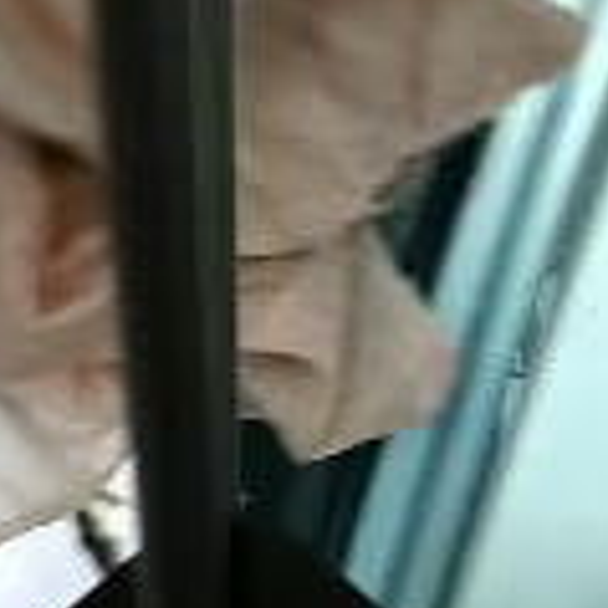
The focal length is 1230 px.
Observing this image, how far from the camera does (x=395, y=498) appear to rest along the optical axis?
425 mm

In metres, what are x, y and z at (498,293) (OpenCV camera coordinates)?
(0.065, -0.003, 0.420)

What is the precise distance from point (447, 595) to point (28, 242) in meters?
0.20

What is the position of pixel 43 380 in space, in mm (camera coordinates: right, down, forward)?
(-82, 24, 380)

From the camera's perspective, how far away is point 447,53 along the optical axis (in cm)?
32.9

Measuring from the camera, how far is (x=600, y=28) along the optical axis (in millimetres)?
413

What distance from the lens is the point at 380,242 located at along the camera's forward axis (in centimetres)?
39.6

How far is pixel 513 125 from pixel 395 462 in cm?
11.9

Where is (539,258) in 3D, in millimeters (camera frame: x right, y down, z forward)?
(78, -15, 421)

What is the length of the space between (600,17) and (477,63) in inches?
3.74

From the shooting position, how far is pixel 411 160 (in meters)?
0.34

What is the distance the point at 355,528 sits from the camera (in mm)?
424

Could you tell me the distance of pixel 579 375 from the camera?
42.9 cm

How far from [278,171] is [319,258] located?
3.6 cm

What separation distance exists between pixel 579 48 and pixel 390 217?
0.279 feet

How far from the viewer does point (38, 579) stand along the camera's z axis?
0.43 m

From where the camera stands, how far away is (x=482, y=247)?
41.7 centimetres

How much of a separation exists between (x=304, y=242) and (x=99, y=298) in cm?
6.0
